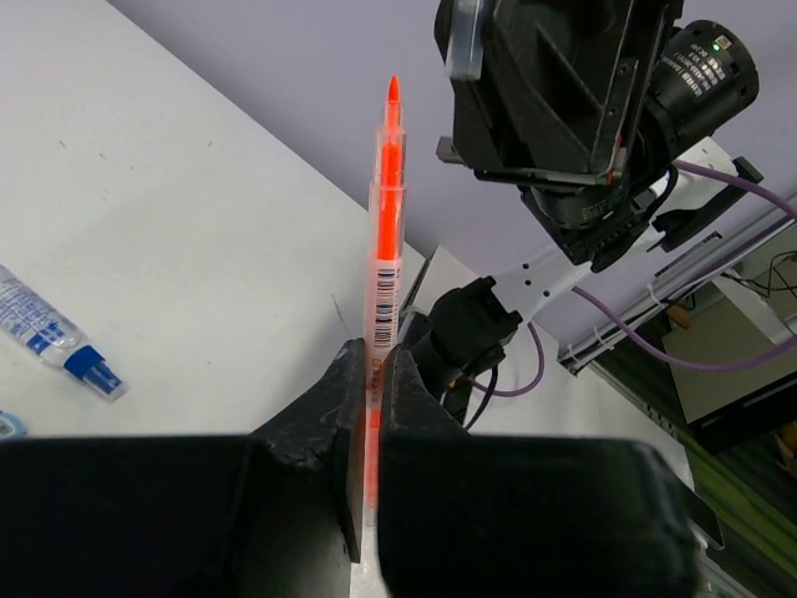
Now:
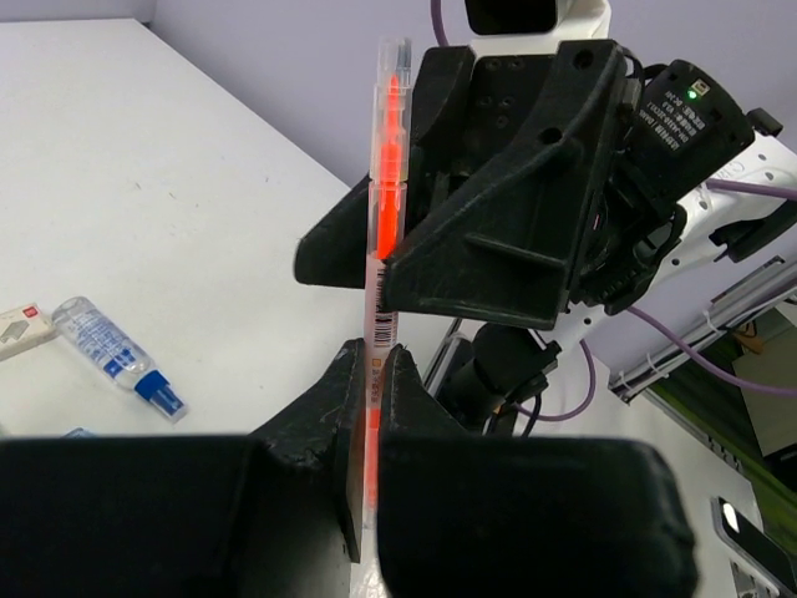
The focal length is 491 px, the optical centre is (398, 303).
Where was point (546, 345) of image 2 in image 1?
[508, 315]
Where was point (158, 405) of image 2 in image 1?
[93, 383]
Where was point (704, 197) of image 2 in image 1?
hidden
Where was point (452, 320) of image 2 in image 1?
[407, 292]
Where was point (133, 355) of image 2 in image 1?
[62, 329]
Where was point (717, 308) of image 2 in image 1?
[660, 281]
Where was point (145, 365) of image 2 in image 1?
[75, 340]
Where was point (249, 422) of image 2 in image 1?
[196, 400]
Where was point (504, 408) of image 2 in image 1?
[459, 381]
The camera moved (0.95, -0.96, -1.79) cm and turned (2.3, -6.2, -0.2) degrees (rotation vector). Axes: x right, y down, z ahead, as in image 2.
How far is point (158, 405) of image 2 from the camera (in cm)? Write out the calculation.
Match in image 1: (93, 383)
Lens distortion: small
Corrected for the turn = (93, 383) rotated by (-2.3, 6.2, 0.2) degrees = (160, 397)
Disparity in y = 397 - 405 = -8 px, too small to triangulate
Depth ≈ 39.9 cm
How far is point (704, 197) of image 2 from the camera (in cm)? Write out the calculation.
Match in image 1: hidden, so can't triangulate
Depth ≈ 35.7 cm
